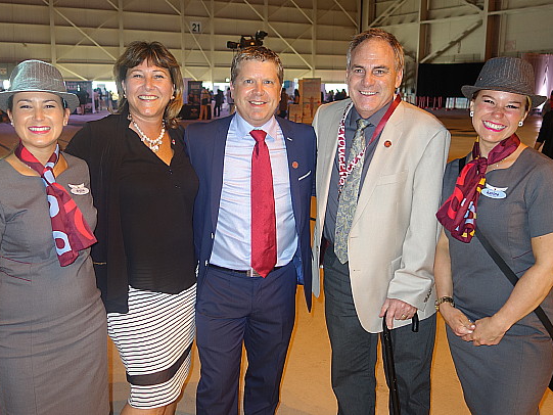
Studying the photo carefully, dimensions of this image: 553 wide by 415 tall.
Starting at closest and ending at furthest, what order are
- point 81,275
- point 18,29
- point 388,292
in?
point 81,275 < point 388,292 < point 18,29

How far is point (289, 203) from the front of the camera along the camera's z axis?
2.43m

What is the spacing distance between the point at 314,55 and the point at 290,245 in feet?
85.7

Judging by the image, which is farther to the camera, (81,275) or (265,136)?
(265,136)

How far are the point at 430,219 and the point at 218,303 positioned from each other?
97cm

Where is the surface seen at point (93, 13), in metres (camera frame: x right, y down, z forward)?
(-7.92, -8.39, 23.25)

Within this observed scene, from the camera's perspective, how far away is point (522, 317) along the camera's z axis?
6.31 ft

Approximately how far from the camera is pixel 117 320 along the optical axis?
2186mm

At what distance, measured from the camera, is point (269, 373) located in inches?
99.8

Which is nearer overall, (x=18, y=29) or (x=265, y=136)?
(x=265, y=136)

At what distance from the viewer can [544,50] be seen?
2122cm

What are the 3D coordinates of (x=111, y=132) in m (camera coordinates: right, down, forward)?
(-0.67, -0.31, 2.20)

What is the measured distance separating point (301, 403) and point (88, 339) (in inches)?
58.9

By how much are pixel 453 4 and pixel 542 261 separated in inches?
1037

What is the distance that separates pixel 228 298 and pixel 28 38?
23461mm

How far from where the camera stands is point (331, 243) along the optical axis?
2.43 m

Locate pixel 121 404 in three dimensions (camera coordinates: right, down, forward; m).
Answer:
(-0.87, 1.10, 3.00)

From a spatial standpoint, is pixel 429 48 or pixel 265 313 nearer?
pixel 265 313

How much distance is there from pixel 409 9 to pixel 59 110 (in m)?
28.1

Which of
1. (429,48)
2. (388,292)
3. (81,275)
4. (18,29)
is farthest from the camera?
(429,48)

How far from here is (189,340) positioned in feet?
7.93

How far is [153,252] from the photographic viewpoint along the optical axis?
2161 millimetres

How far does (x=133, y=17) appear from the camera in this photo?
77.9 ft
